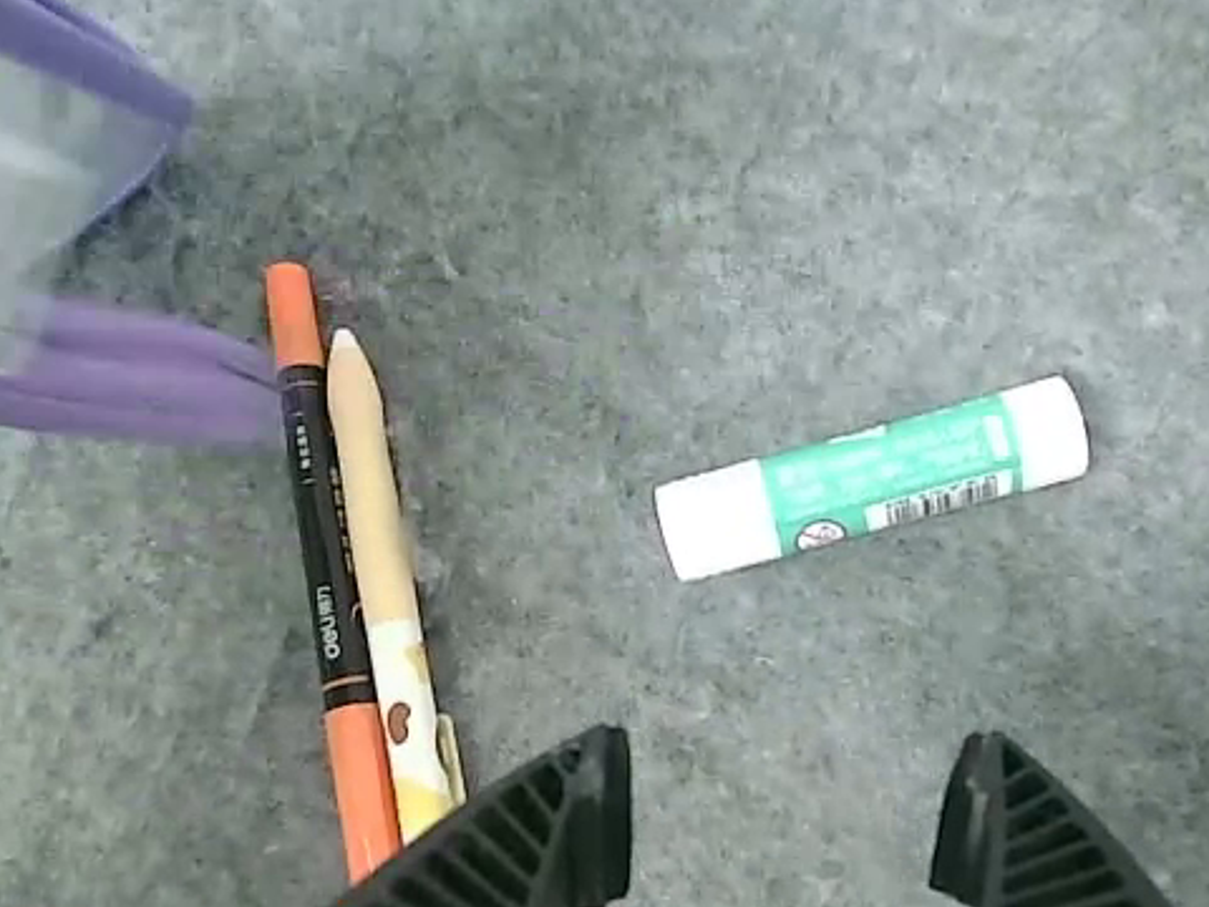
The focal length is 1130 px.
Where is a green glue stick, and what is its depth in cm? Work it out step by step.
Location: (1016, 439)
Opposite edges: (663, 538), (1083, 422)
Size in the image = √((1083 − 663)² + (538 − 422)²) = 436 px
True size ≈ 8.4 cm
Distance from the camera = focal length × true size / size in the image = 1130 × 8.4 / 436 = 21.8 cm
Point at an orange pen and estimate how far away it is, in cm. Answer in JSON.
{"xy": [356, 741], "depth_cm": 22.7}
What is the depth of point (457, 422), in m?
0.249
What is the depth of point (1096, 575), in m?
0.226
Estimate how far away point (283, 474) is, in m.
0.252
